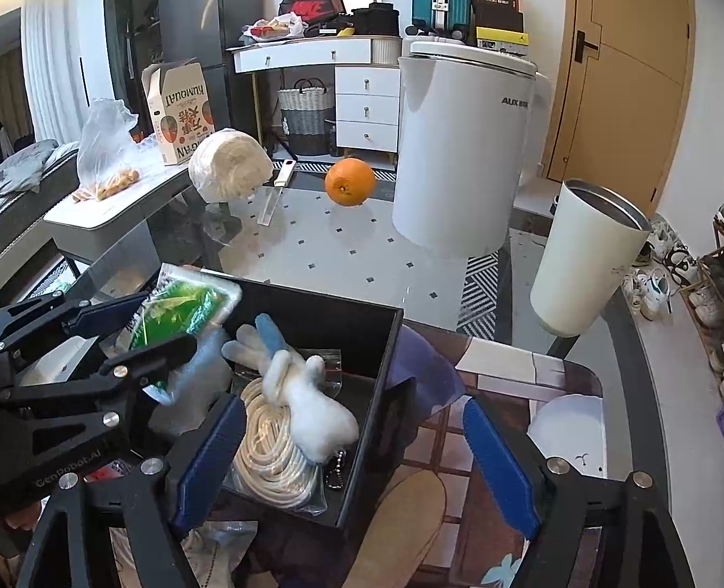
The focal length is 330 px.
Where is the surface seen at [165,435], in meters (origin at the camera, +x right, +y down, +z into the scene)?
(-0.122, 0.086, 0.161)

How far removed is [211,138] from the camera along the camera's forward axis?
418mm

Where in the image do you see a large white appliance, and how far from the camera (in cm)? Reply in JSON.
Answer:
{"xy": [461, 153], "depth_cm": 28.4}

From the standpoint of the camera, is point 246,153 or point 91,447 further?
point 246,153

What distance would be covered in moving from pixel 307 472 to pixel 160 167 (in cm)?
108.8

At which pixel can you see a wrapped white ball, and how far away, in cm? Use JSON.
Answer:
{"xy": [231, 164], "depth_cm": 42.0}

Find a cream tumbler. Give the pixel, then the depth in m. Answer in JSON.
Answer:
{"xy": [589, 262], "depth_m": 0.205}

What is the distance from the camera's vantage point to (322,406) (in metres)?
0.169

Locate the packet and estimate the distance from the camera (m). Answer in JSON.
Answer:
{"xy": [181, 309], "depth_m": 0.168}

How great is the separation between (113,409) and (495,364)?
0.824 ft

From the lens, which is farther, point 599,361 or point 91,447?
point 599,361

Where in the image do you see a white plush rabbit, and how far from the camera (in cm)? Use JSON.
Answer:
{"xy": [314, 404], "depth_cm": 17.0}

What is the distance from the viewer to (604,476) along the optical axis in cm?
16.1

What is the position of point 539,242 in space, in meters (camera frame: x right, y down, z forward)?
(0.237, -0.072, 0.390)

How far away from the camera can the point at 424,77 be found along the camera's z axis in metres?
0.253

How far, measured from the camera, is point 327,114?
65.80 inches

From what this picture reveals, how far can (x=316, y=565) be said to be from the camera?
13.3 cm

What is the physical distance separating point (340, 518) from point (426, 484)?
94 mm

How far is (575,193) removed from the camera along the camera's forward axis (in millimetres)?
216

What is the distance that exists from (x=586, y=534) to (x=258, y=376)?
0.256 metres

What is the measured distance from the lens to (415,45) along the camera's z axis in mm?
249

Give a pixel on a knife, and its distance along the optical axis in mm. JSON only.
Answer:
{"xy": [275, 192], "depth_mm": 461}

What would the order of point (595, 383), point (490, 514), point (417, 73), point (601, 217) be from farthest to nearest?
1. point (417, 73)
2. point (595, 383)
3. point (601, 217)
4. point (490, 514)
